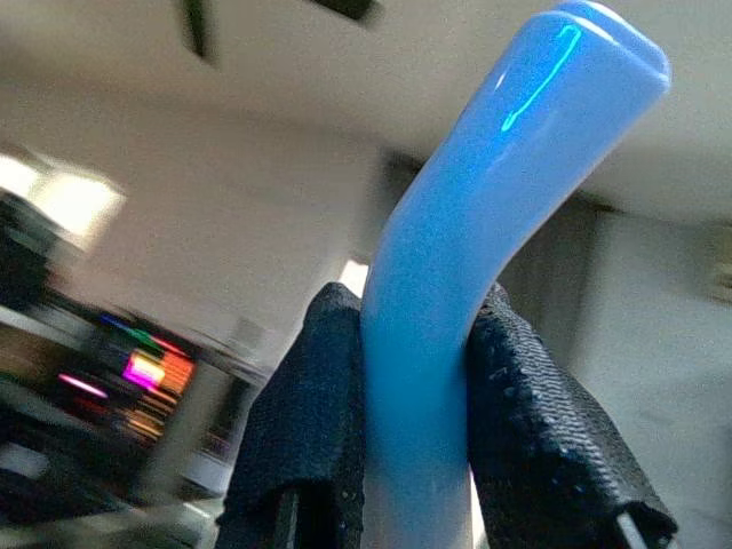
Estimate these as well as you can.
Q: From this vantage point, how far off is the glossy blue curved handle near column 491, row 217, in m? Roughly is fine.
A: Approximately 0.07 m
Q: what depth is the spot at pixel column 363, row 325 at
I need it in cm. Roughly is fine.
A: Approximately 8 cm
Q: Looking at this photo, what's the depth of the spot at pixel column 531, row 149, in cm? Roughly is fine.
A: Approximately 7 cm
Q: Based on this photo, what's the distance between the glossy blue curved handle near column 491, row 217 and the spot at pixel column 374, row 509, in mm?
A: Approximately 54 mm
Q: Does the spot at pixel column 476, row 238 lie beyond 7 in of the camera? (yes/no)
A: No
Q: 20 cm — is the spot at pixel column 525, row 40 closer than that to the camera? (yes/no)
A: Yes
